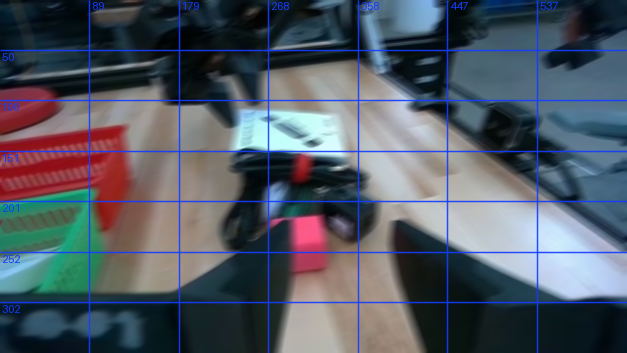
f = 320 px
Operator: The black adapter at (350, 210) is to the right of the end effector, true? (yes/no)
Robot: Yes
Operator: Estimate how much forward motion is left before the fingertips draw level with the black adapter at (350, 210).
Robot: About 13.0 centimeters
